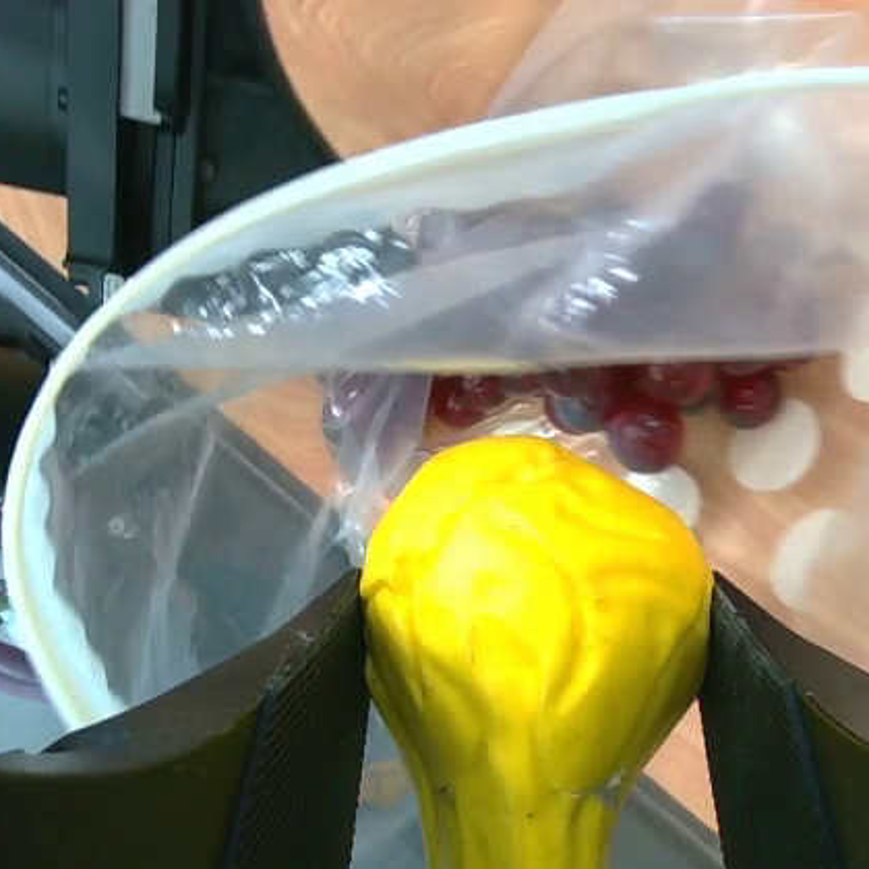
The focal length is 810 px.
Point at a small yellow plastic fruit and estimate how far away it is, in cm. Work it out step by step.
Location: (538, 594)
Edge pixels: (383, 714), (681, 714)
Apparent span = 681 - 383 = 298 px
True span ≈ 4.5 cm
Distance = focal length * true span / apparent span = 810 * 4.5 / 298 = 12.2 cm
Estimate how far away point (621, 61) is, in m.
0.29
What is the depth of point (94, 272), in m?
0.19
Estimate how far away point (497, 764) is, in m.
0.11
